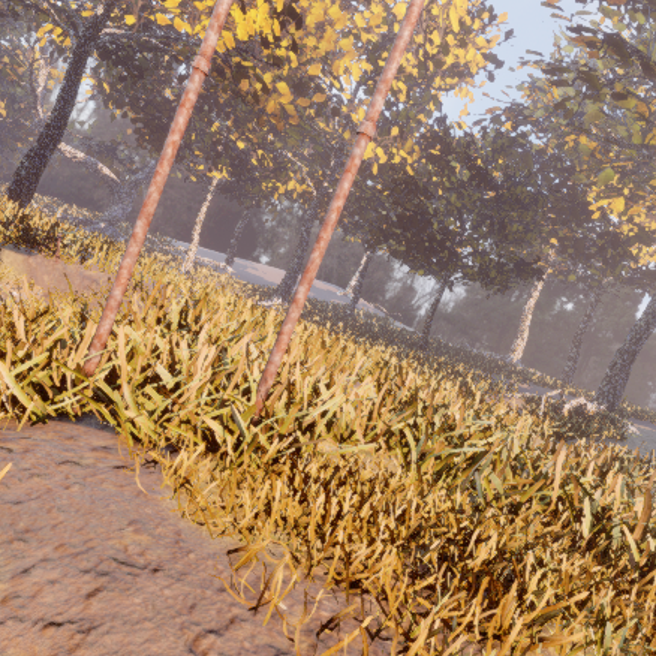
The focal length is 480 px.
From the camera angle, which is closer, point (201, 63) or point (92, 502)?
point (92, 502)

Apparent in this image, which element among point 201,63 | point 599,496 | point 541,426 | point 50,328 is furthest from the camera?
point 541,426

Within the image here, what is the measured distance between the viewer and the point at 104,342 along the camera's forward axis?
589 centimetres

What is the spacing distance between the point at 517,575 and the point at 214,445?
11.3ft

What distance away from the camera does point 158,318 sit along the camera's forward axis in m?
9.10

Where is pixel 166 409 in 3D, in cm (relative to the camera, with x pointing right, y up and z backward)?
(-189, -97, -559)

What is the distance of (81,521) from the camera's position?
3.51m

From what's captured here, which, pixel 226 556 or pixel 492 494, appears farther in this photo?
pixel 492 494

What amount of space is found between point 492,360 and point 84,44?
139 ft

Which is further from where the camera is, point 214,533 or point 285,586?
point 214,533

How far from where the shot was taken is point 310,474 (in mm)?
5055

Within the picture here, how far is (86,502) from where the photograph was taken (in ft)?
12.4

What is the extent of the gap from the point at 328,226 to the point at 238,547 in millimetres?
3636

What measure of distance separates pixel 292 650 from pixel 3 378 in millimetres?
4311

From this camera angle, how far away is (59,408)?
567 centimetres

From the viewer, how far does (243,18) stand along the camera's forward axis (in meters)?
24.3

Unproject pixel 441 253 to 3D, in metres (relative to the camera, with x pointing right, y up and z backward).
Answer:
(8.07, 5.20, -34.49)

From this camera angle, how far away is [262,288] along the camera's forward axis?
187 feet

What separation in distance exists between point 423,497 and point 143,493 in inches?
121

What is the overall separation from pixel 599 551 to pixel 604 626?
188 centimetres

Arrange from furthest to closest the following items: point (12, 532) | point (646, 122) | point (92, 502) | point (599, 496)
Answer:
point (646, 122)
point (599, 496)
point (92, 502)
point (12, 532)

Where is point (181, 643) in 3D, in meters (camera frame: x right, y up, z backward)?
(-0.82, -1.76, -2.59)

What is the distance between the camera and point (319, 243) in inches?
223
